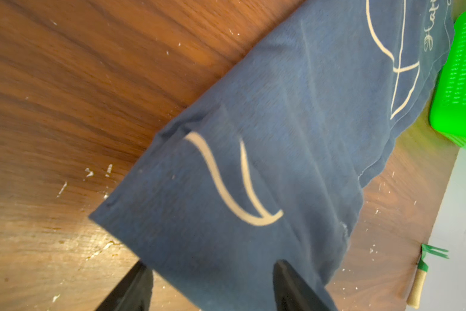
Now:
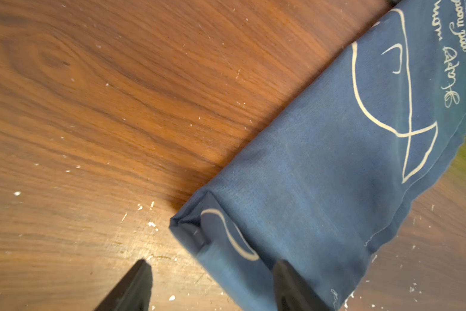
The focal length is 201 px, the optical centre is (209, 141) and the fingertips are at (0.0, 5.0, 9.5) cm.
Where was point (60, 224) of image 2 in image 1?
out of view
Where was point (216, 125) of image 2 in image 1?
[201, 59]
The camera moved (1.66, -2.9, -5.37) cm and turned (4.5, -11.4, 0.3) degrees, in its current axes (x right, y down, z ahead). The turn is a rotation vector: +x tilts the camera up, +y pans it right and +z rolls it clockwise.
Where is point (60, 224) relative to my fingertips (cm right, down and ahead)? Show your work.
In image 1: out of view, so can't triangulate
Estimated depth ≈ 16.4 cm
Right of the camera ≈ -12.2 cm
Down from the camera ≈ 6.4 cm
Offset = (right, down, depth) - fingertips = (-12.2, 6.4, 16.4) - (0.0, 5.0, 9.5) = (-12.2, 1.4, 6.9) cm
Between the fingers? no
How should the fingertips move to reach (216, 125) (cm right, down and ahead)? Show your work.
In image 1: (201, 59)
Lens distortion: small
With the camera's turn undone = (201, 59) rotated by (-4.5, 11.4, -0.3) degrees = (241, 76)
Disparity in y = 76 - 125 = -49 px
Pixels from centre = 76 - 141 = -65 px
Depth = (focal length * move down - pixels from centre * move ahead) / disparity = (201 * (-2.9) - (-65) * (-5.37)) / (-49) = (-582.9 - 349.05) / (-49) = -931.95 / (-49) = 19.0 cm
Right of the camera = (x - centre x) * depth / focal length = (216 - 209) * 19.0 / 201 = 0.7 cm
Down from the camera = (y - centre y) * depth / focal length = (125 - 141) * 19.0 / 201 = -1.5 cm
Offset = (right, down, depth) - fingertips = (0.7, -1.5, 19.0) - (0.0, 5.0, 9.5) = (0.7, -6.5, 9.5) cm
Between the fingers? no
